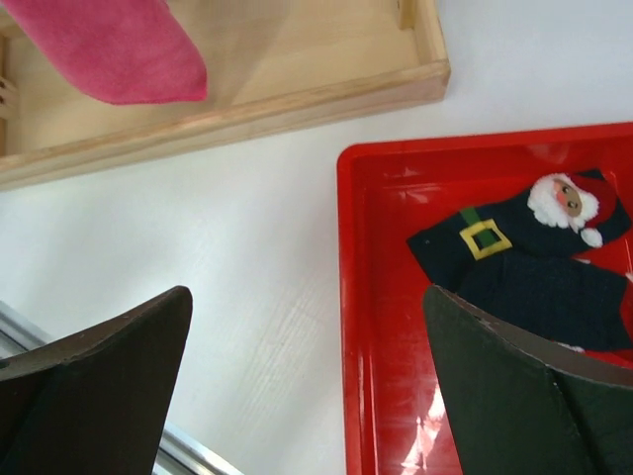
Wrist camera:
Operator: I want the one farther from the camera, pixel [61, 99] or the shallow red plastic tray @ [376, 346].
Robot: pixel [61, 99]
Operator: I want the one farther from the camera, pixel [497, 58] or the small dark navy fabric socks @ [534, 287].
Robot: pixel [497, 58]
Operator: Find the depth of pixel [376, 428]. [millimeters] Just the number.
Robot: 375
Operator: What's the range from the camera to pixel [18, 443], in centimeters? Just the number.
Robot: 6.2
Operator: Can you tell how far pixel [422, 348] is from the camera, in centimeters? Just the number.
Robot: 38.2
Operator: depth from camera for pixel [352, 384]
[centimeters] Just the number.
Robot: 32.6
